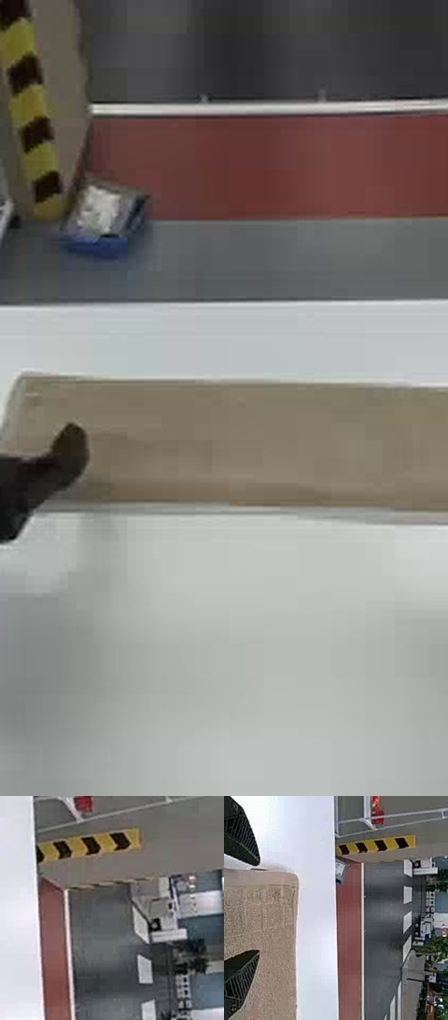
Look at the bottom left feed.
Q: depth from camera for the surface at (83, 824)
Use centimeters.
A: Close to 232.2 cm.
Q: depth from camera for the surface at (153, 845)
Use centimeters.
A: Close to 231.8 cm.
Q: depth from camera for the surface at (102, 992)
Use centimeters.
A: Close to 415.3 cm.
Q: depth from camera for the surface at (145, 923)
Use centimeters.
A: Close to 835.2 cm.
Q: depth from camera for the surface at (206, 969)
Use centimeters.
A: Close to 1011.5 cm.
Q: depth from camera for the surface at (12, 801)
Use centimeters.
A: Close to 59.4 cm.
